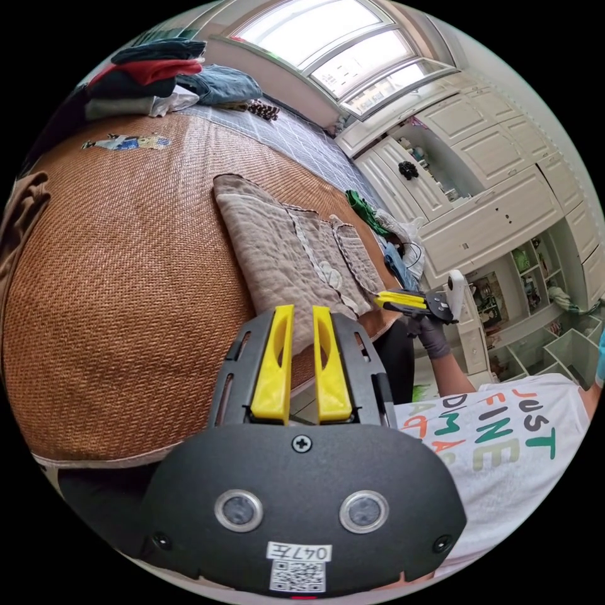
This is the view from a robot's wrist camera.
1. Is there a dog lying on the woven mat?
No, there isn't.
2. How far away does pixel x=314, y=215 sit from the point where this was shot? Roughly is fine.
About 555 mm
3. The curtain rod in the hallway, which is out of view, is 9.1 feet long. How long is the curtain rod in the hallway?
9.1 feet
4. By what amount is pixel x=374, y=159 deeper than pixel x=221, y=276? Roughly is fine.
About 1676 mm
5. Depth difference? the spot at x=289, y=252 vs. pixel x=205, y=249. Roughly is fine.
About 134 mm
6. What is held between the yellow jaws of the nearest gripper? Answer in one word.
Nothing
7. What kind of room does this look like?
It looks like a bedroom with a woven mat on the bed and white cabinets.
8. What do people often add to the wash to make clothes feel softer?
Fabric softener
